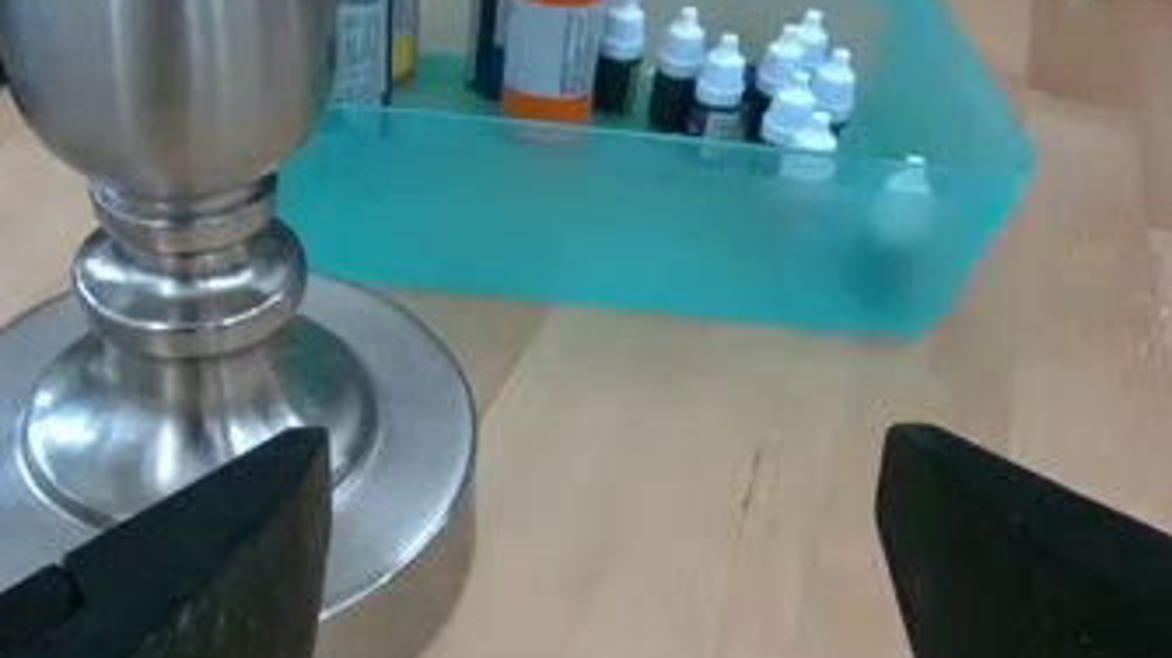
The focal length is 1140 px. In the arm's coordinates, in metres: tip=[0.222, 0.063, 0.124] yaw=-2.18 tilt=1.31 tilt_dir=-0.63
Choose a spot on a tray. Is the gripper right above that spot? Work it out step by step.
Tray: pixel (925, 208)
Spot straight below the gripper: below the image
Error right in the image ≈ 0.115 m
Error up in the image ≈ 0.202 m
Image right, in the arm's axes = (cos(yaw), sin(yaw)) = (cos(-2.18), sin(-2.18)) = (-0.572, -0.820)
Image up, in the arm's axes = (-sin(yaw), cos(yaw)) = (0.820, -0.572)
Move = error right · image right + error up · image up = 0.115 · (-0.572, -0.820) + 0.202 · (0.820, -0.572) = (0.100, -0.210) m
Goal = tip + move = (0.222, 0.063) + (0.100, -0.210) = (0.322, -0.147) m
Length of the move = √(0.100² + (-0.210)²) = 0.233 m
Lined up (within 0.02 m)? 0.233 ≥ 0.02, so no
